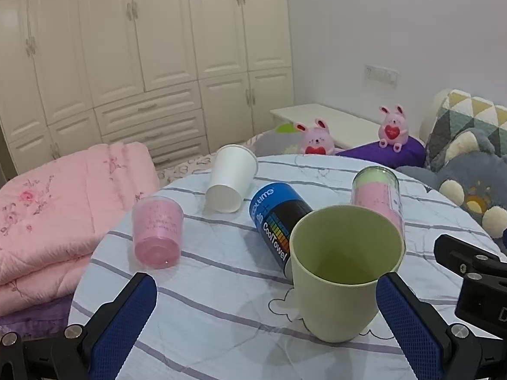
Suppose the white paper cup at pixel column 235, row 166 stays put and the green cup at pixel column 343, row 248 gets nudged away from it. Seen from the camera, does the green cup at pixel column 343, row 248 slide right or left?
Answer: right
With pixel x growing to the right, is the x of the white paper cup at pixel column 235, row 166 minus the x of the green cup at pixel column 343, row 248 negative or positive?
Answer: negative
